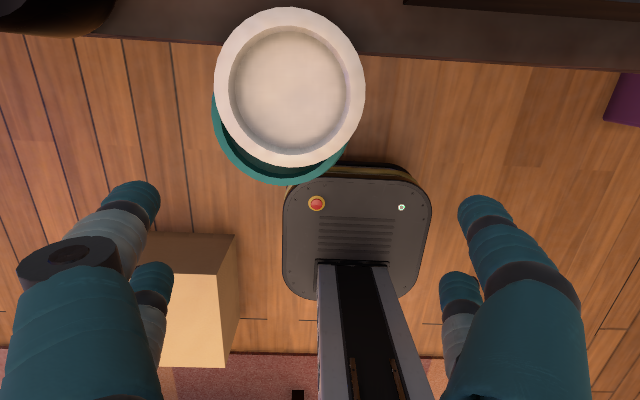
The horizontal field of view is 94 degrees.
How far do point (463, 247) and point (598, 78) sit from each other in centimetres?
70.4

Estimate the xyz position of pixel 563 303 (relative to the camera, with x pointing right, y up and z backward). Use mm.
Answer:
(49, -21, -61)

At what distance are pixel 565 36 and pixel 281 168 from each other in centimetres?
22.7

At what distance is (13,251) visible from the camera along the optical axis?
1176 millimetres

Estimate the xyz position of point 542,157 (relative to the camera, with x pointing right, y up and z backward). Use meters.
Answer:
(0.787, 0.150, -1.066)

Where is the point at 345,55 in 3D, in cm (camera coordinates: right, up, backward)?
(1.6, 9.0, -18.8)

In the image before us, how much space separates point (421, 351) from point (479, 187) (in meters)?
0.849

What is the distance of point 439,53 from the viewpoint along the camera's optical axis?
21.8 cm

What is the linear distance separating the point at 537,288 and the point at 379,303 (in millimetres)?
760

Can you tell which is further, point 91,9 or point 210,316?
point 210,316

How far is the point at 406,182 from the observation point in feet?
2.730

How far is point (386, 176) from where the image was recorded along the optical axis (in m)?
0.849

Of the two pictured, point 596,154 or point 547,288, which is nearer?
point 547,288

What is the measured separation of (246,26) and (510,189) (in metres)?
1.196

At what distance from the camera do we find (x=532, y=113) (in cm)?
100.4

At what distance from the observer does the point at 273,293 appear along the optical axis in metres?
1.285

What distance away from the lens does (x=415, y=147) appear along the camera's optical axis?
1.042 metres

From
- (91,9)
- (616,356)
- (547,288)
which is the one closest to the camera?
(547,288)

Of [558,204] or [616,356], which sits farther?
[616,356]

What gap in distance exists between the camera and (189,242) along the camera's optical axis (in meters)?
1.094

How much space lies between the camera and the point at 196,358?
1.082 meters

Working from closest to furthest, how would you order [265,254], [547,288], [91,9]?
1. [547,288]
2. [91,9]
3. [265,254]

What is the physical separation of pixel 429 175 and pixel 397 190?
0.309 m
